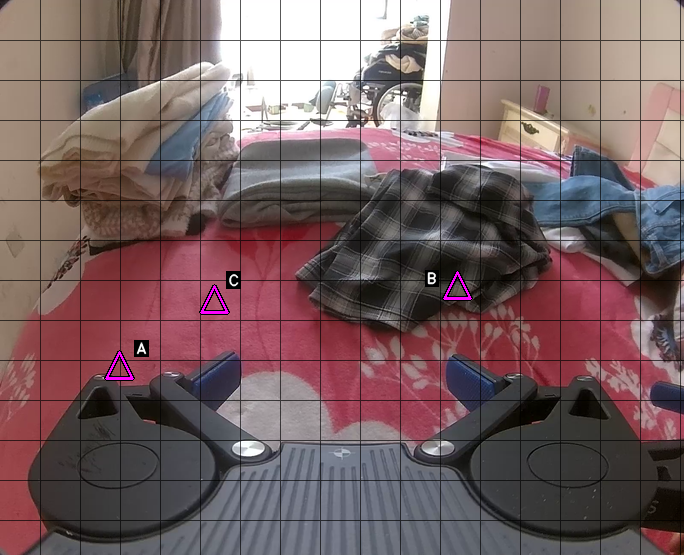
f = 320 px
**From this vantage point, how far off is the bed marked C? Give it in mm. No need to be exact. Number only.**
310

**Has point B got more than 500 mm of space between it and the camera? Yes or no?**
No

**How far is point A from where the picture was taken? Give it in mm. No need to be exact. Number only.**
237

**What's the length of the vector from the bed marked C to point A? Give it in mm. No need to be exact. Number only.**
120

